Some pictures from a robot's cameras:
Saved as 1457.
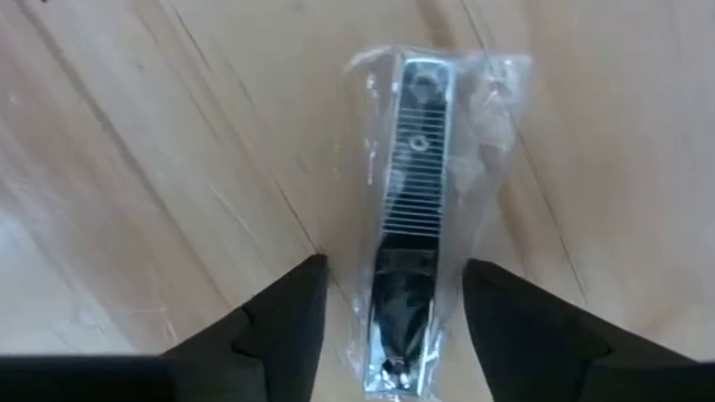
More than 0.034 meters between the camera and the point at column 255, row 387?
yes
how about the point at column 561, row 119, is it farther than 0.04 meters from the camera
yes
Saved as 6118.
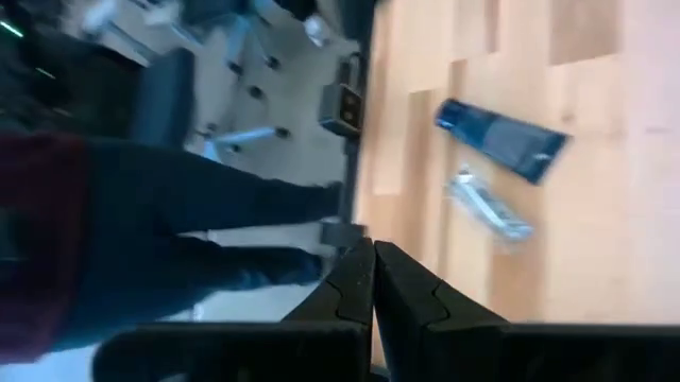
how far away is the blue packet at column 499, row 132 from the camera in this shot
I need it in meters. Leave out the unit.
0.292
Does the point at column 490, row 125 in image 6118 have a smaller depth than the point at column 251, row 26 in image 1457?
no
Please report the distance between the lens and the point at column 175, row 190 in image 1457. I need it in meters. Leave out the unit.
0.091
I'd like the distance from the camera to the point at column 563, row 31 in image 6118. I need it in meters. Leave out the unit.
0.293
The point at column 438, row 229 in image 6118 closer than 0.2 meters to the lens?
no
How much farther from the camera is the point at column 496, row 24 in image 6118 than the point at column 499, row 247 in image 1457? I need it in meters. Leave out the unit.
0.238
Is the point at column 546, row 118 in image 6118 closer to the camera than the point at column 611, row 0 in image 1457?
no
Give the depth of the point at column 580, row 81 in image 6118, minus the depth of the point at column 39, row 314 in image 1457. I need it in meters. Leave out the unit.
0.172
